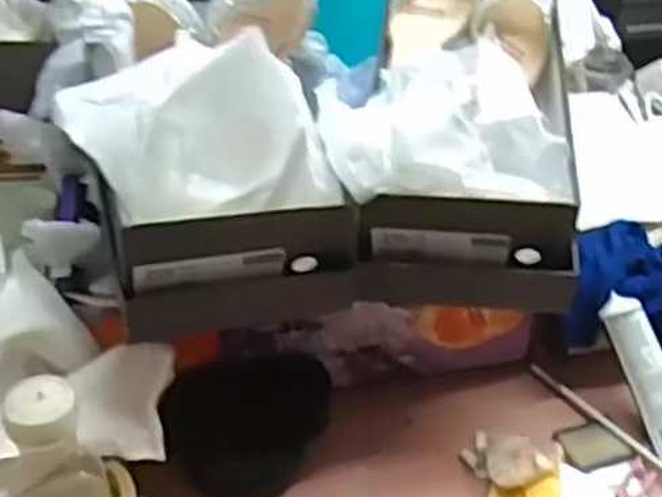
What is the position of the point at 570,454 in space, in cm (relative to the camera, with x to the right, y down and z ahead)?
(19.8, 17.1, 69.5)

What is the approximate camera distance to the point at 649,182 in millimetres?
860

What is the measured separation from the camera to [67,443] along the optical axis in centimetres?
52.6

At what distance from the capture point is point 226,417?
67.4cm

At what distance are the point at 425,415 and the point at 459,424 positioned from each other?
3.0 centimetres

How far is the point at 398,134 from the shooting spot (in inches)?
22.19

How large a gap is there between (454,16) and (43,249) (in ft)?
1.272

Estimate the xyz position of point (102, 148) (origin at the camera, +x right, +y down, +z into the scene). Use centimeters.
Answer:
(-14.3, -6.4, 55.7)

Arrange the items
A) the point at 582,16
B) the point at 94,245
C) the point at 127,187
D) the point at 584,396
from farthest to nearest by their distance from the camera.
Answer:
the point at 582,16 > the point at 584,396 > the point at 94,245 > the point at 127,187

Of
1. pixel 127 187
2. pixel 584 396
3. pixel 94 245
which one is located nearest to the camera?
pixel 127 187

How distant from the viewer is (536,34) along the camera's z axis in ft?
2.362

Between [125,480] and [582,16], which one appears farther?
[582,16]

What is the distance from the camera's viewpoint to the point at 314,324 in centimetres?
68.9

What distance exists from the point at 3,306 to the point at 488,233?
0.326 metres

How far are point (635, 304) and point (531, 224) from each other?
167 millimetres

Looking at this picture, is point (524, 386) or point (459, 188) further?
point (524, 386)

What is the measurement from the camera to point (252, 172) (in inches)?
20.99

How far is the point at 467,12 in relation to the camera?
736 mm

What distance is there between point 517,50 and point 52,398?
469 mm

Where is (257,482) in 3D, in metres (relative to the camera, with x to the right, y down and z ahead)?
(-0.055, 0.180, 0.674)

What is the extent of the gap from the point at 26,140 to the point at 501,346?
442mm

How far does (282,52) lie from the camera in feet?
2.307
